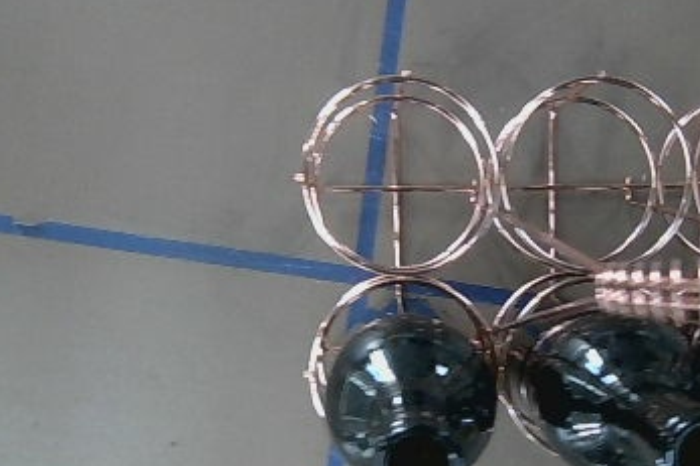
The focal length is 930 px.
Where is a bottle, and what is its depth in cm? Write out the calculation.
Location: (414, 366)
Opposite edges: (339, 351), (479, 452)
Size in pixels = sqrt((479 - 339)**2 + (452 - 351)**2) = 173 px
True size ~ 7.0 cm
Depth = focal length * true size / size in pixels = 930 * 7.0 / 173 = 37.6 cm
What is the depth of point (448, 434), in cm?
28.2
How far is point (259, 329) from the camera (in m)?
0.520
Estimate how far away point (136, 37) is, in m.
0.495
